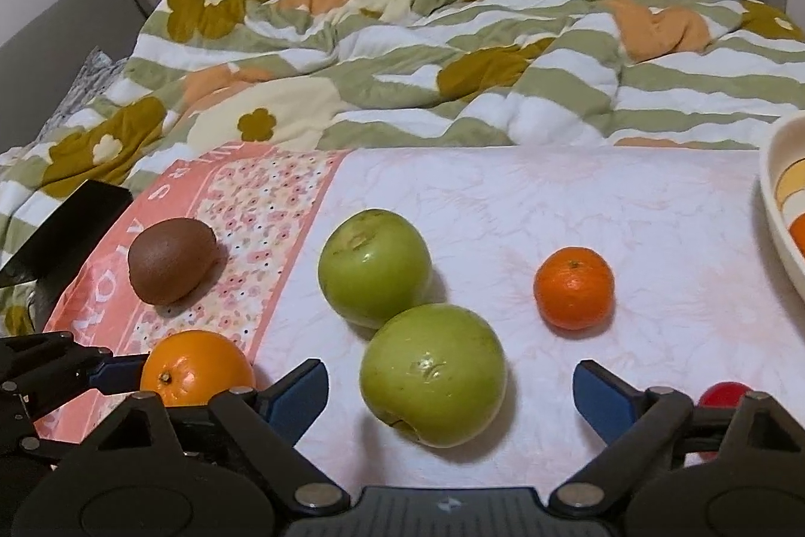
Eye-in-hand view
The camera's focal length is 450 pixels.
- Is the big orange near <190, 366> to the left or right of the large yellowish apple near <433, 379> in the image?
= left
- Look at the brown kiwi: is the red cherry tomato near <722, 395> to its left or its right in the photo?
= right
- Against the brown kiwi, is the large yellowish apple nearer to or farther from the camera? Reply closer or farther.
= closer
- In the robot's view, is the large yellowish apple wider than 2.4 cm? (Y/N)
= Y.
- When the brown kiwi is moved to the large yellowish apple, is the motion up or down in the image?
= down
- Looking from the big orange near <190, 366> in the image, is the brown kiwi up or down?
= up
